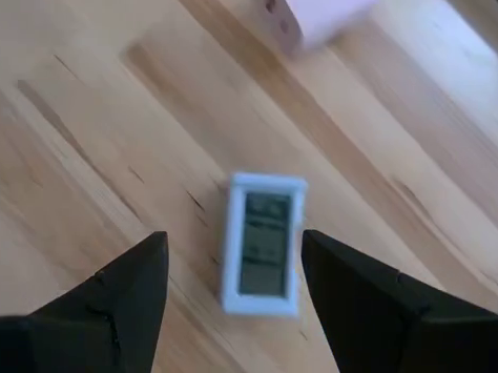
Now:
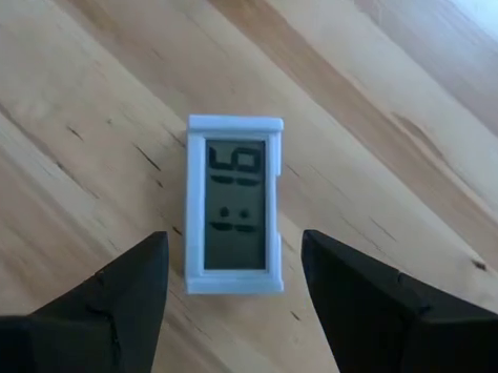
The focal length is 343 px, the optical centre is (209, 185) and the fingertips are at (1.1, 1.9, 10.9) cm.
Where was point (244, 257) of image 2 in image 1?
[268, 286]
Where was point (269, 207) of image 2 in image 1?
[289, 248]
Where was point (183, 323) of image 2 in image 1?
[214, 335]
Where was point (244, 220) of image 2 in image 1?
[270, 256]
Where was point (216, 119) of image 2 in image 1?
[256, 177]
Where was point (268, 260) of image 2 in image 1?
[286, 289]
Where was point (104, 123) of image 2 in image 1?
[162, 169]
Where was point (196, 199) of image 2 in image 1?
[235, 237]
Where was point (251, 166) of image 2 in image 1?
[278, 215]
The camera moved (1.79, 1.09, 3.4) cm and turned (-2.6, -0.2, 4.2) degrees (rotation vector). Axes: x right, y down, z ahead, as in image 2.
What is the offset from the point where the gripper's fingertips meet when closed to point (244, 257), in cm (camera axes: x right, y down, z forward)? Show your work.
Match in image 1: (268, 286)
Lens distortion: small
Without the rotation = (268, 286) rotated by (2.6, 0.2, -4.2) degrees = (275, 265)
Shift in x = 275 − 244 = 31 px
Pixels from centre = 275 − 209 = 66 px
Depth = (focal length × move right − pixels from centre × move ahead) / shift = (343 × 1.79 − 66 × 3.4) / 31 = (613.97 − 224.4) / 31 = 389.57 / 31 = 12.6 cm
Right of the camera = (x − centre x) × depth / focal length = (244 − 209) × 12.6 / 343 = 1.3 cm
Down from the camera = (y − centre y) × depth / focal length = (257 − 185) × 12.6 / 343 = 2.6 cm
From the fingertips = (right, down, depth) − fingertips = (1.3, 2.6, 12.6) − (1.1, 1.9, 10.9) = (0.2, 0.7, 1.7) cm
Between the fingers? maybe
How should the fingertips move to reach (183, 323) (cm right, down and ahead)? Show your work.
Match in image 1: (214, 335)
Lens distortion: small
Without the rotation = (214, 335) rotated by (2.6, 0.2, -4.2) degrees = (225, 316)
Shift in x = 225 − 183 = 42 px
Pixels from centre = 225 − 209 = 16 px
Depth = (focal length × move right − pixels from centre × move ahead) / shift = (343 × 1.79 − 16 × 3.4) / 42 = (613.97 − 54.4) / 42 = 559.57 / 42 = 13.3 cm
Right of the camera = (x − centre x) × depth / focal length = (183 − 209) × 13.3 / 343 = -1.0 cm
Down from the camera = (y − centre y) × depth / focal length = (323 − 185) × 13.3 / 343 = 5.4 cm
From the fingertips = (right, down, depth) − fingertips = (-1.0, 5.4, 13.3) − (1.1, 1.9, 10.9) = (-2.1, 3.5, 2.4) cm
Between the fingers? no
